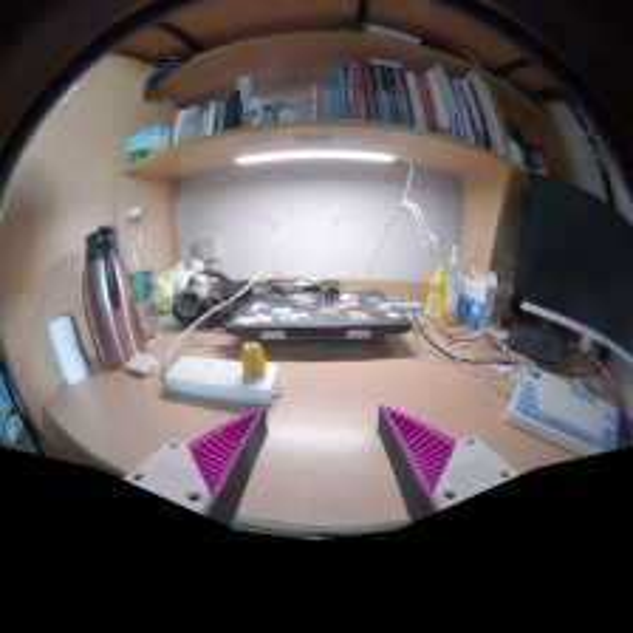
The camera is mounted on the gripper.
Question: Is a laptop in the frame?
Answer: Yep.

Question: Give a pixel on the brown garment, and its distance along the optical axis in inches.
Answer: This image doesn't seem to have a brown garment in it.

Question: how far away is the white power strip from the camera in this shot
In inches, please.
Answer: That's 13.3 inches.

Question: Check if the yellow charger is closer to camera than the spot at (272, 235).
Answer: Yep.

